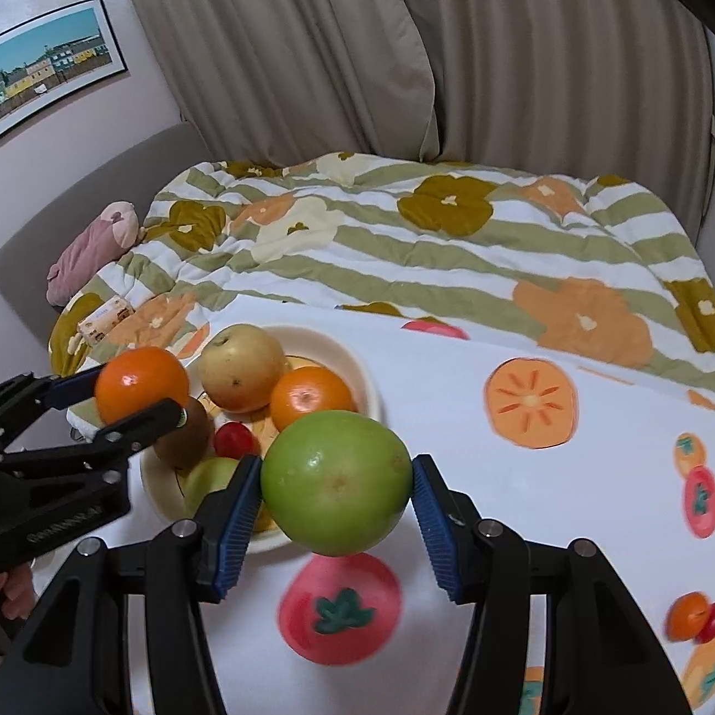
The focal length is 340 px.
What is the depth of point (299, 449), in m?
0.103
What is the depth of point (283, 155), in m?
1.224
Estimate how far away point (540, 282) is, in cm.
53.4
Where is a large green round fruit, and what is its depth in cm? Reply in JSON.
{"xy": [337, 473], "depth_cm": 9.6}
